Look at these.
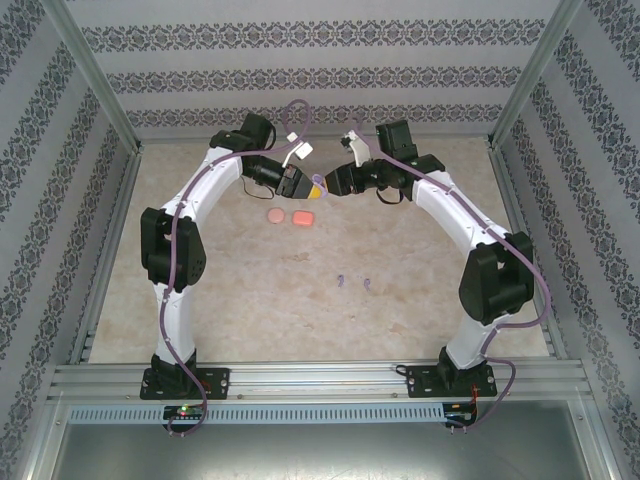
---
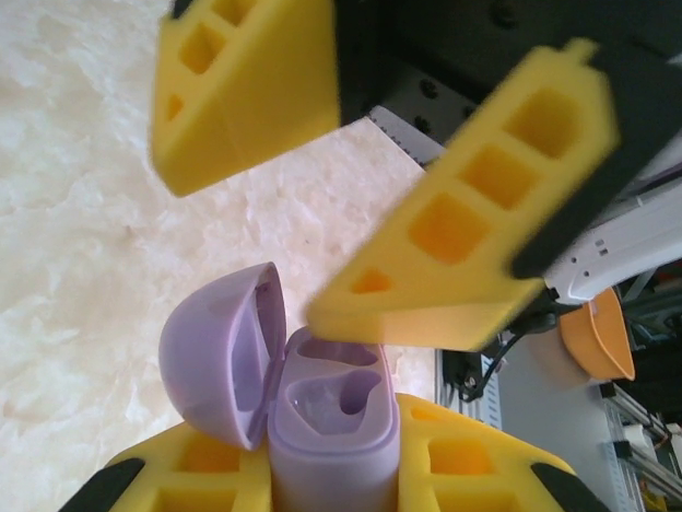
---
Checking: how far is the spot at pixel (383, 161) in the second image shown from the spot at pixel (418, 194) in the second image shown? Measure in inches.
22.1 inches
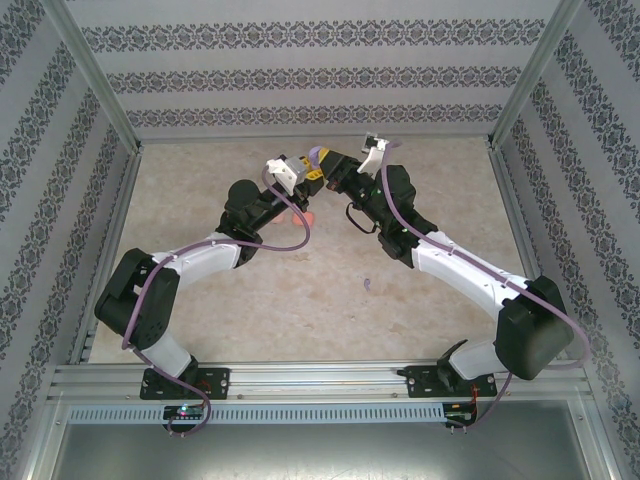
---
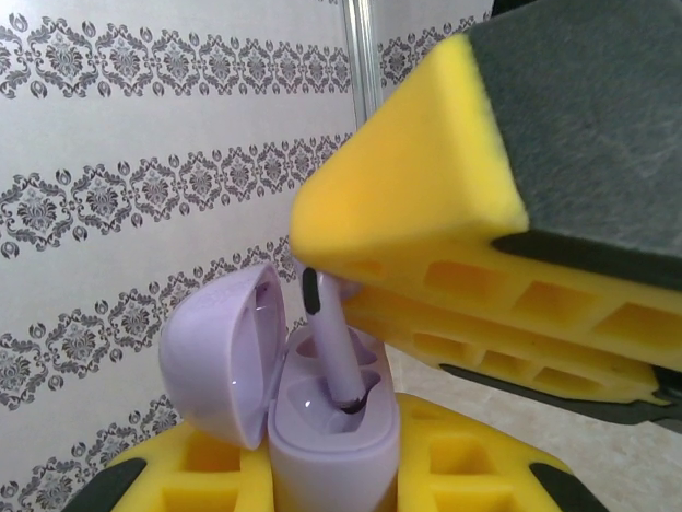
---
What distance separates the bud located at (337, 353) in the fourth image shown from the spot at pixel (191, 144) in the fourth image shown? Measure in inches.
19.5 inches
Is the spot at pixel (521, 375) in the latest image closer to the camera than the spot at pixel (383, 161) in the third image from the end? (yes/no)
yes
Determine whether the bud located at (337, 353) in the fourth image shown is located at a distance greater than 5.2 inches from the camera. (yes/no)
no
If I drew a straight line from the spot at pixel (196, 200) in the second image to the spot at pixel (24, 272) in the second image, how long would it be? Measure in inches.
5.6 inches
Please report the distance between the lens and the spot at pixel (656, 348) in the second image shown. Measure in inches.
114.4 inches
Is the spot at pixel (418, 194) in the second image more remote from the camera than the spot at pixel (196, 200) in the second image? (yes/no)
no
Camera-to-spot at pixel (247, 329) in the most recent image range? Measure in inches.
2.7 inches
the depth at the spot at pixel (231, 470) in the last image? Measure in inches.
2.7 inches
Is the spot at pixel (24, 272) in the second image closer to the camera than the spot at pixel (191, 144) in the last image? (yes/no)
yes
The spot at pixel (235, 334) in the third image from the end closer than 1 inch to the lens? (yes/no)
no
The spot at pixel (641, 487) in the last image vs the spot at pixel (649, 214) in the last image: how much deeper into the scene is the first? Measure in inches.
14.8 inches
